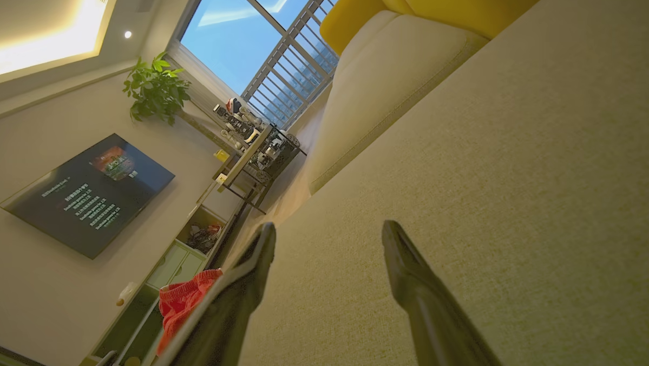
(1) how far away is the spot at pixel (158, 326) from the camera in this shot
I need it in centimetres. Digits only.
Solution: 197.0
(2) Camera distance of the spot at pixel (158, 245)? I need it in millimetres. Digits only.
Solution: 2509
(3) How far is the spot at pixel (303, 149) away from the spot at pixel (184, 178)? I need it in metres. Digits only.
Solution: 1.472
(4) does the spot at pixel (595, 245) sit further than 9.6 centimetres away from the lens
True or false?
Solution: true
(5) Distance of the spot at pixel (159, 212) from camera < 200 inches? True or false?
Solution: true
